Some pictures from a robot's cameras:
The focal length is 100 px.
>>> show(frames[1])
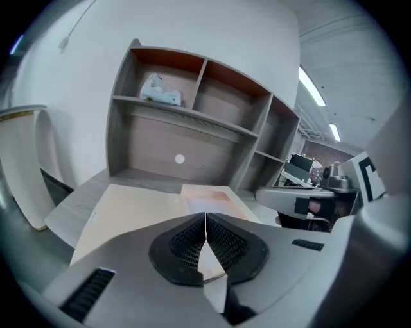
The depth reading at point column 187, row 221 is 0.085 metres.
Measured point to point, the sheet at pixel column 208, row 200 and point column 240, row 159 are 0.263 metres apart.
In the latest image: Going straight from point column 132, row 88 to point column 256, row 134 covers 0.599 metres.
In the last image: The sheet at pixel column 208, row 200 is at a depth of 0.431 metres.
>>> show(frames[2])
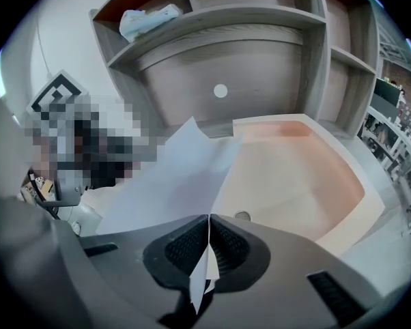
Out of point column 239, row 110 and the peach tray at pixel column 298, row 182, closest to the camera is the peach tray at pixel column 298, row 182.
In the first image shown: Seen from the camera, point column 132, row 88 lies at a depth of 0.310 metres.
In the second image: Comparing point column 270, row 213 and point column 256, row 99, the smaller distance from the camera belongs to point column 270, row 213.
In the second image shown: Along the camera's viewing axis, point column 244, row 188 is 0.187 metres out.
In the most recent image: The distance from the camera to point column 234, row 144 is 0.273 metres.
